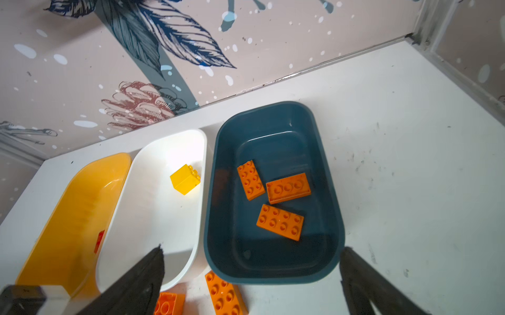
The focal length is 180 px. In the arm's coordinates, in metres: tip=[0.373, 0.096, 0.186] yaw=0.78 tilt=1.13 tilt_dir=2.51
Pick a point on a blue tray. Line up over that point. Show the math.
Blue tray: pixel (273, 278)
Going straight down, the gripper lands at: (286, 275)
Offset right in the picture ≈ -0.013 m
Offset up in the picture ≈ -0.001 m
Picture right, in the arm's axes = (cos(yaw), sin(yaw)) = (cos(0.78), sin(0.78)) = (0.711, 0.703)
Picture up, in the arm's axes = (-sin(yaw), cos(yaw)) = (-0.703, 0.711)
Move = offset right × picture right + offset up × picture up = -0.013 × (0.711, 0.703) + (-0.001) × (-0.703, 0.711) = (-0.009, -0.010) m
New position = tip + move = (0.373, 0.096) + (-0.009, -0.010) = (0.364, 0.086) m
Distance to move = √((-0.009)² + (-0.010)²) = 0.013 m
Lined up before the move (within 0.02 m)? 0.013 < 0.02, so yes
